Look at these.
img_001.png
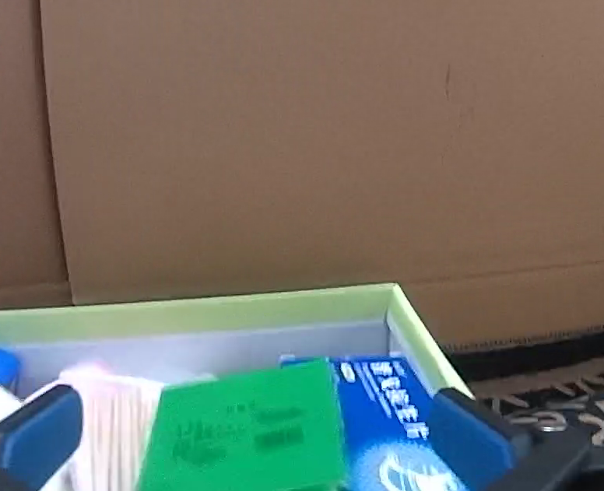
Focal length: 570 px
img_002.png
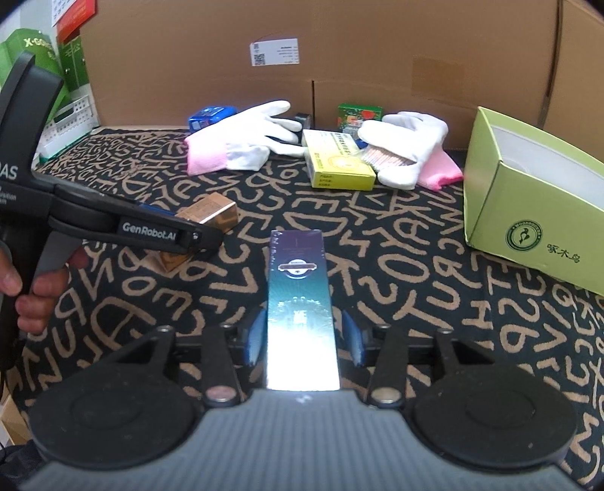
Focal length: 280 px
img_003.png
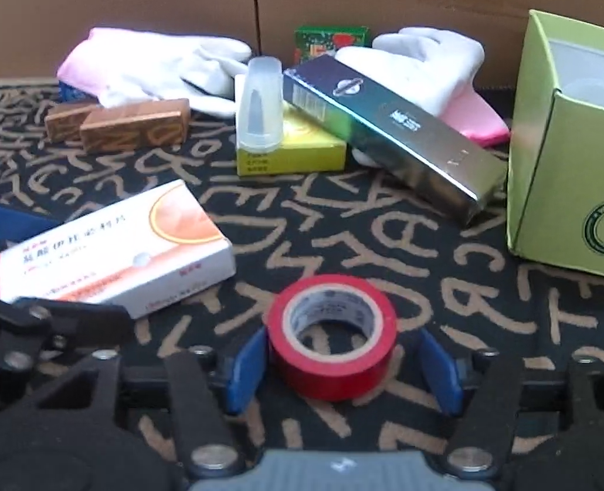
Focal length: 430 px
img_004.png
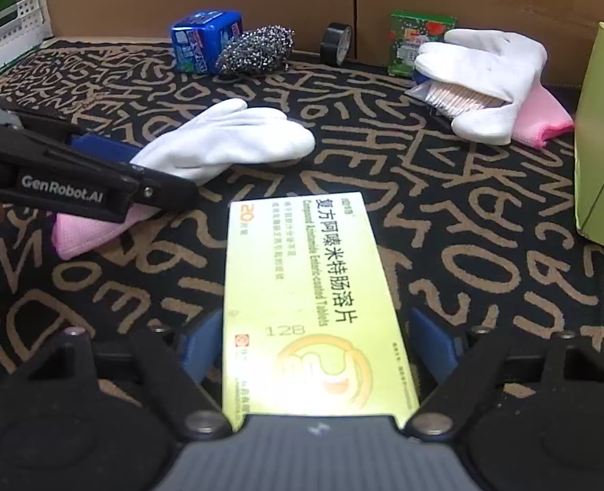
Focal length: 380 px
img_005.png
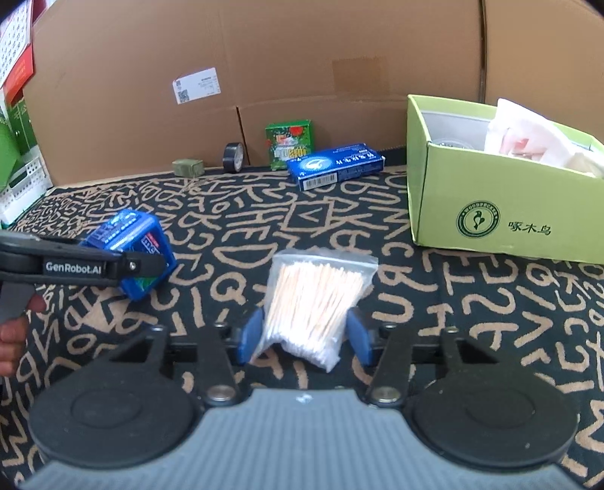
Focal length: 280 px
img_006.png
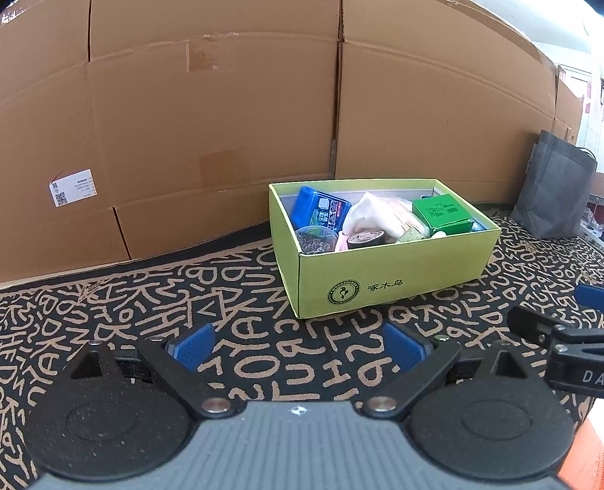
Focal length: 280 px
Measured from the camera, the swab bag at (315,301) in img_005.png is 0.14 m away.
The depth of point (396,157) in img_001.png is 0.35 m.
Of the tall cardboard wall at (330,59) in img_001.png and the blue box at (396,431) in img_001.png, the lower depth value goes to the blue box.
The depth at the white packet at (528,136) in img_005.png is 0.17 m.
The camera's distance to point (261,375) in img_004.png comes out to 0.11 m.
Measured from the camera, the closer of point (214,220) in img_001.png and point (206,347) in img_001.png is point (206,347) in img_001.png.
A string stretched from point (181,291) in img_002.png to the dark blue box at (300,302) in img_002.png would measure 0.10 m.
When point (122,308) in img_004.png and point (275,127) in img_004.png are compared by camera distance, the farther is point (275,127) in img_004.png.
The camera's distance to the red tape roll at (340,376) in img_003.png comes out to 0.13 m.
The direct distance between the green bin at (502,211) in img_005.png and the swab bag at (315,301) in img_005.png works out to 0.15 m.
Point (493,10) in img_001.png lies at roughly 0.33 m from the camera.
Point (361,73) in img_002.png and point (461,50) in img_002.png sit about 0.14 m from each other.
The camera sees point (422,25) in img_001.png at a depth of 0.32 m.
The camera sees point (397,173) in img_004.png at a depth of 0.23 m.
